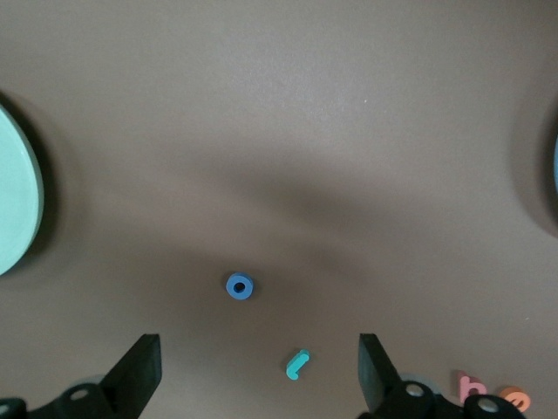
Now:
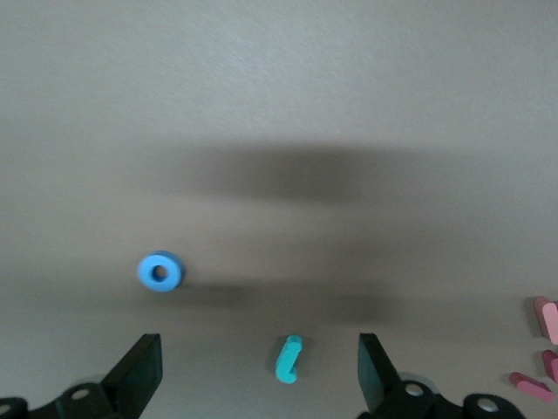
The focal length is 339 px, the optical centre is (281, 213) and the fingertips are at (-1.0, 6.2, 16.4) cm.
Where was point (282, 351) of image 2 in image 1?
[294, 358]
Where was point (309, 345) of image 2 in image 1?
[313, 358]
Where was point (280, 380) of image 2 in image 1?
[288, 376]
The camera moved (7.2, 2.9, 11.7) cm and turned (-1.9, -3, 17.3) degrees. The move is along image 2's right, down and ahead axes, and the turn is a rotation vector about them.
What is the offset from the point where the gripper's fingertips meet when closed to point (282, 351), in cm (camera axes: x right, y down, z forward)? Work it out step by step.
Same point in image 1: (294, 358)
Lens distortion: small
Without the rotation = (294, 358) rotated by (1.9, 3, -17.3) degrees = (352, 333)
Disparity in x = 352 − 282 = 70 px
Pixels from centre = 352 − 281 = 71 px
Depth = (focal length × move right − pixels from centre × move ahead) ÷ disparity = (339 × 7.2 − 71 × 11.7) ÷ 70 = (2440.8 − 830.7) ÷ 70 = 1610.1 ÷ 70 = 23.0 cm
Right of the camera = (x − centre x) × depth ÷ focal length = (282 − 281) × 23.0 ÷ 339 = 0.1 cm
Down from the camera = (y − centre y) × depth ÷ focal length = (351 − 213) × 23.0 ÷ 339 = 9.4 cm
From the fingertips = (right, down, depth) − fingertips = (0.1, 9.4, 23.0) − (-1.0, 6.2, 16.4) = (1.1, 3.2, 6.6) cm
Between the fingers? no
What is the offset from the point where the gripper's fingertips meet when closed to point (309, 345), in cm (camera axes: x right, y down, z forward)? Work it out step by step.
Same point in image 1: (313, 358)
Lens distortion: small
Without the rotation = (313, 358) rotated by (1.9, 3, -17.3) degrees = (370, 328)
Disparity in x = 370 − 309 = 61 px
Pixels from centre = 370 − 281 = 89 px
Depth = (focal length × move right − pixels from centre × move ahead) ÷ disparity = (339 × 7.2 − 89 × 11.7) ÷ 61 = (2440.8 − 1041.3) ÷ 61 = 1399.5 ÷ 61 = 22.9 cm
Right of the camera = (x − centre x) × depth ÷ focal length = (309 − 281) × 22.9 ÷ 339 = 1.9 cm
Down from the camera = (y − centre y) × depth ÷ focal length = (345 − 213) × 22.9 ÷ 339 = 8.9 cm
From the fingertips = (right, down, depth) − fingertips = (1.9, 8.9, 22.9) − (-1.0, 6.2, 16.4) = (2.9, 2.7, 6.5) cm
Between the fingers? no
